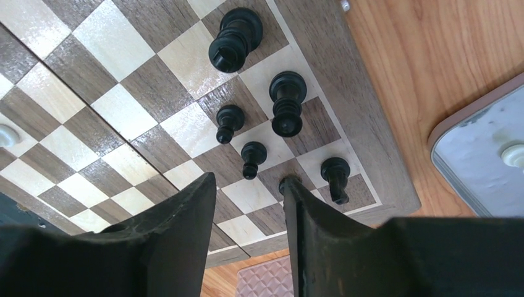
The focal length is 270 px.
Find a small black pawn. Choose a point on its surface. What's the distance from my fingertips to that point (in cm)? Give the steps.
Where the fingertips would meet: at (248, 179), depth ≈ 14.9 cm
Small black pawn: at (253, 153), depth ≈ 15.6 cm
Forward = object depth − fingertip depth = 15.6 − 14.9 = 0.7 cm
Right of the fingertips ≈ 0.3 cm
Down from the fingertips ≈ -1.4 cm
Total distance = √(forward² + right² + down²) = √(0.7² + 0.3² + (-1.4)²) = 1.6 cm
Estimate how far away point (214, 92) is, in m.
0.14
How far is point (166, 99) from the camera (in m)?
0.15
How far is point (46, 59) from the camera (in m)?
0.14
